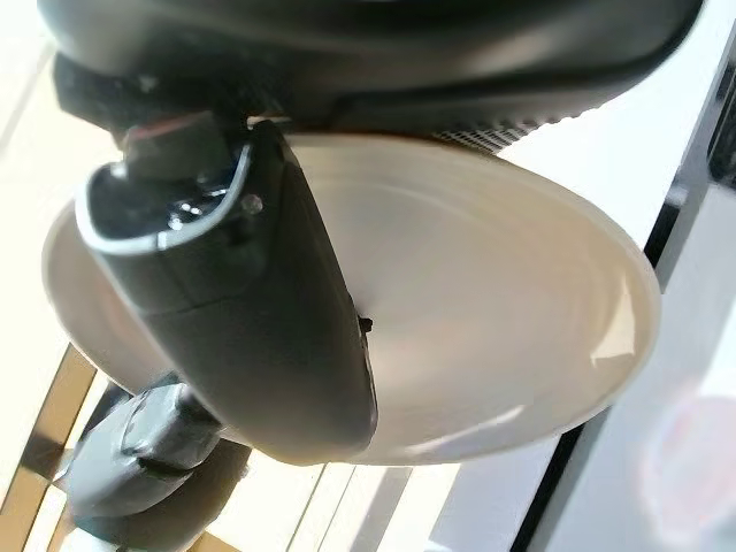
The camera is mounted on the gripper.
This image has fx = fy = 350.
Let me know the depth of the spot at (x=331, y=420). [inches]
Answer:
3.2 in
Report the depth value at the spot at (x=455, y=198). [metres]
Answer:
0.095 m
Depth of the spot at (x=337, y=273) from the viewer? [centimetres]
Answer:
7.3 cm
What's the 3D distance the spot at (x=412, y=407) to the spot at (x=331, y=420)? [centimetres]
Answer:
11.5 cm
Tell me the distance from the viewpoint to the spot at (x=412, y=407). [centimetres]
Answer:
18.6 cm
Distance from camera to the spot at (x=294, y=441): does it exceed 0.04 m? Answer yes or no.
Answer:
yes
